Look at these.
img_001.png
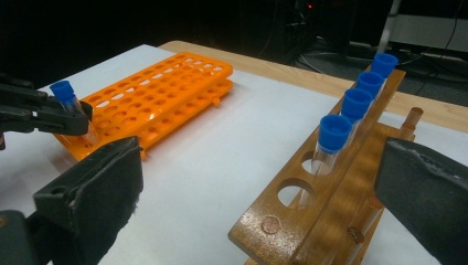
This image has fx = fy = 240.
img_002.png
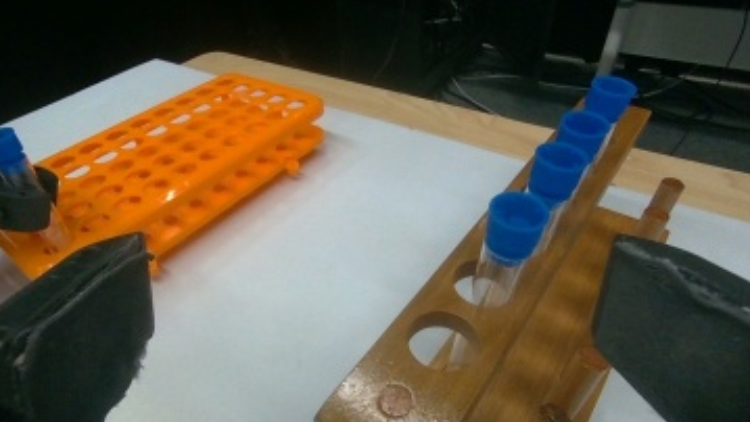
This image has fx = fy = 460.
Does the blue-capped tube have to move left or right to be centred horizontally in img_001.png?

right

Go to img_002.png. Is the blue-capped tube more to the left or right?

left

